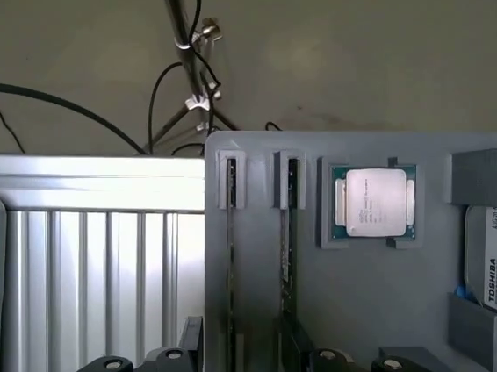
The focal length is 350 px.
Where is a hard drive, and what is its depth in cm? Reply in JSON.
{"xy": [483, 264], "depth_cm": 20.4}
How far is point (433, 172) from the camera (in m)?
0.22
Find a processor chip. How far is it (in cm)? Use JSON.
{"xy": [373, 203], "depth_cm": 21.2}
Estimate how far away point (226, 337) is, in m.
0.22
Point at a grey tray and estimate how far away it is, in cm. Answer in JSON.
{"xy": [357, 298], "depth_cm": 22.7}
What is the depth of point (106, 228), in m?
0.23
